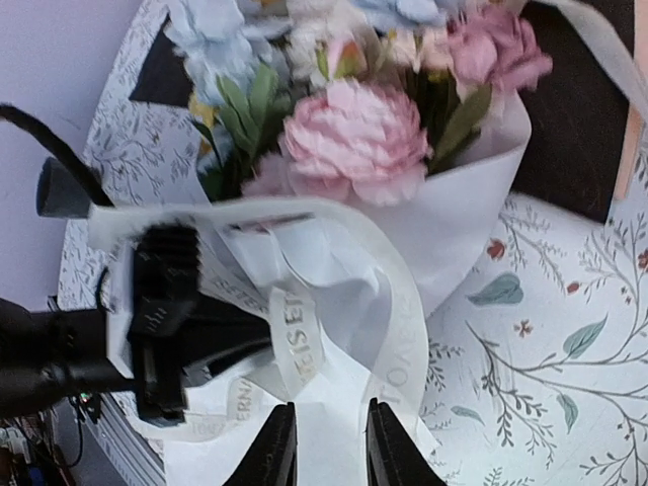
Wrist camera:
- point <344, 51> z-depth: 15.8 cm
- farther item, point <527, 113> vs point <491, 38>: Point <527, 113>
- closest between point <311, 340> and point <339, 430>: Point <311, 340>
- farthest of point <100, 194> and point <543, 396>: Point <543, 396>
